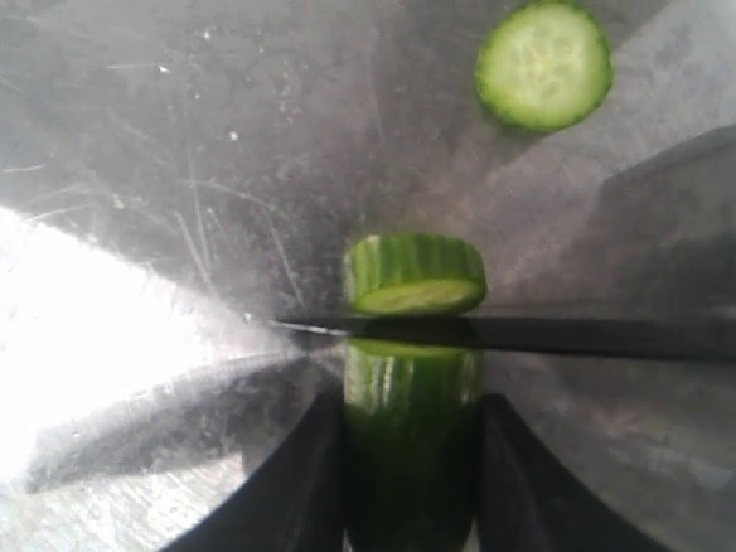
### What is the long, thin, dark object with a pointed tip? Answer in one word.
Knife

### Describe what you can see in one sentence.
A dark knife blade is cutting a slice off a green cucumber on a scratched grey metallic surface, with another round slice lying farther away.

### how far in front of the tool tip is the point at (x=151, y=189), along the approach
Approx. 0.011 meters.

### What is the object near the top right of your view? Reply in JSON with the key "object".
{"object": "cucumber slice"}

### Tell me the distance between the camera and the vegetable at (x=411, y=480).
Approx. 0.100 meters.

### Let me know the depth of the knife at (x=591, y=337).
Approx. 0.128 meters.

### Determine whether the gripper is lined up with the point at (x=151, y=189) to a tolerance of 0.05 meters. (yes/no)
No.

